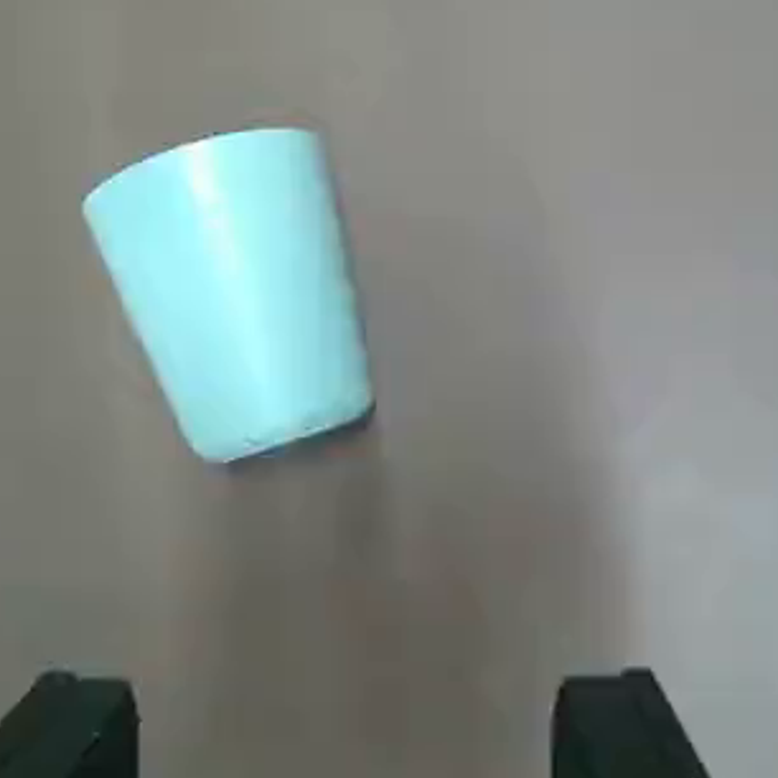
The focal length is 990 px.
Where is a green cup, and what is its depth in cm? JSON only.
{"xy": [235, 296], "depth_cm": 27.2}
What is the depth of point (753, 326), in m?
0.302
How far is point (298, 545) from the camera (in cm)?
31.8
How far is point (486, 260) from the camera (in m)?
0.318
